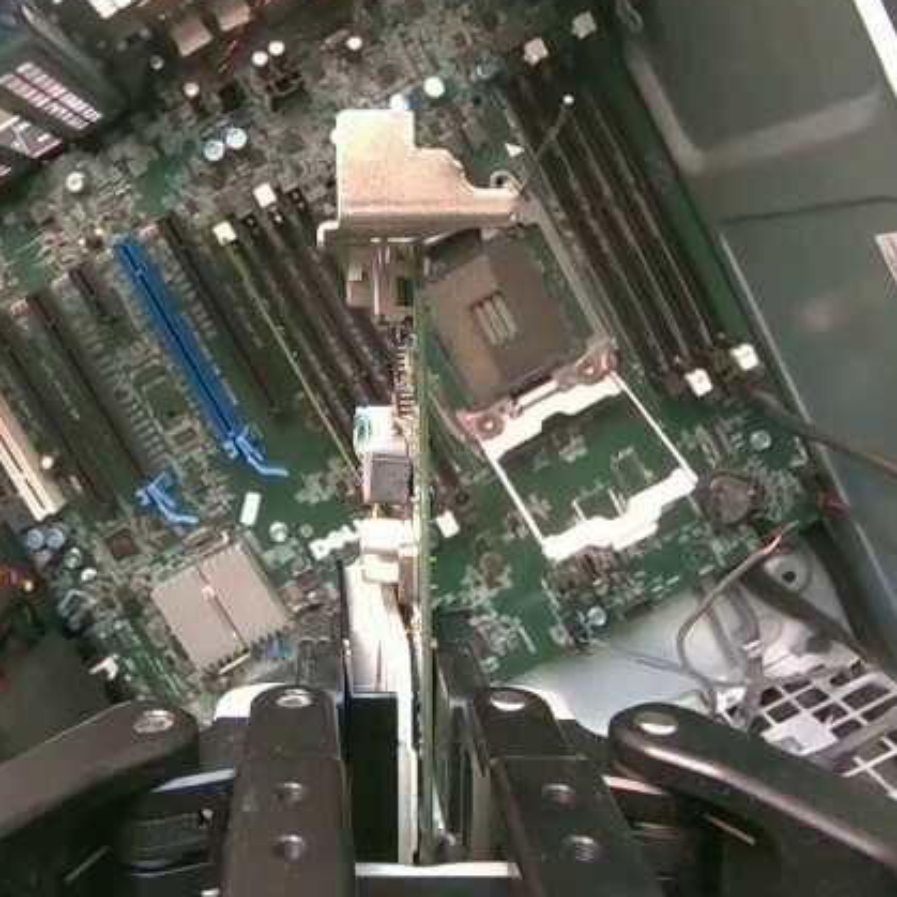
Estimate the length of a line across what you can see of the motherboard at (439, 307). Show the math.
Real span ~ 30.4 cm
Edges: (36, 565), (666, 163)
Span in the image = sqrt((666 - 36)**2 + (565 - 163)**2) = 747 px
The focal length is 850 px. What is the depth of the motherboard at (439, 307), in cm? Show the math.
Distance from the camera = focal length * real span / span in the image = 850 * 30.4 / 747 = 34.6 cm
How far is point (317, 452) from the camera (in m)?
0.351
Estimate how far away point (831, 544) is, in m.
0.372
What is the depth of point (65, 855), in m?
0.090
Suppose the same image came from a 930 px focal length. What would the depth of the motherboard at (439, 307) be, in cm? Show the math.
Distance from the camera = focal length * real span / span in the image = 930 * 30.4 / 747 = 37.8 cm
